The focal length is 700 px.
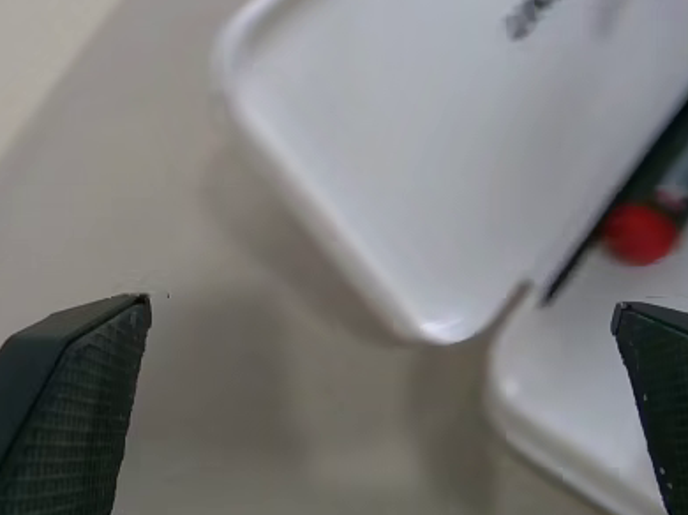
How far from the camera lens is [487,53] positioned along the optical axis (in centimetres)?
16.4

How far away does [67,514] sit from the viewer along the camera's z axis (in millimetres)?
71

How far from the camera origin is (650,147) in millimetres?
193

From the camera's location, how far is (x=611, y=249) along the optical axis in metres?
0.186

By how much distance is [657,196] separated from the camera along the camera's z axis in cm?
17.9

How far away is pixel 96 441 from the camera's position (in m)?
0.080

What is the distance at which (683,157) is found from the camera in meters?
0.183

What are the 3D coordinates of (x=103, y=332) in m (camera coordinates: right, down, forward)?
(-0.029, 0.009, 0.083)

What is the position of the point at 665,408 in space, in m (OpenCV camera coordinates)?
(0.041, 0.019, 0.089)

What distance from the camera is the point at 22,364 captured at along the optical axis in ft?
0.230

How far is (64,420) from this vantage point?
0.070 meters
